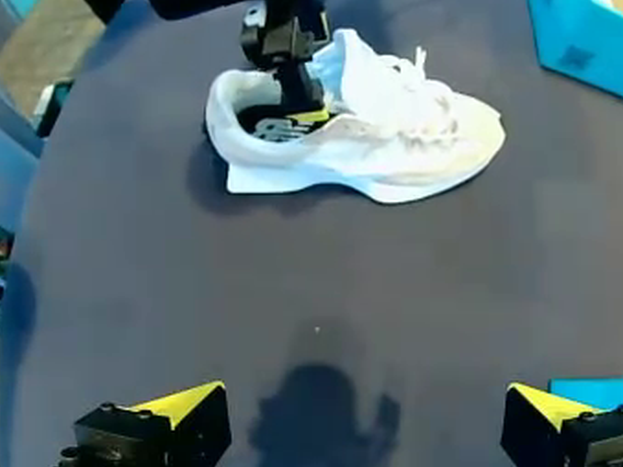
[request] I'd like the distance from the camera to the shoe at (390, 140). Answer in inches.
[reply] That's 12.4in.
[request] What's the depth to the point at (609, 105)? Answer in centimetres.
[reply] Roughly 41.1cm from the viewpoint.
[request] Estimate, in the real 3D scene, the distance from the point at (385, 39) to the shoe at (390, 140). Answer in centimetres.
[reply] They're about 21.4cm apart.
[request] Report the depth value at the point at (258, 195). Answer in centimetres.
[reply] I'd estimate 39.0cm.
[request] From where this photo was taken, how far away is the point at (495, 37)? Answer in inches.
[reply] It's about 17.5in away.
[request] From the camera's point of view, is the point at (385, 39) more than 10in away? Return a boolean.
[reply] true
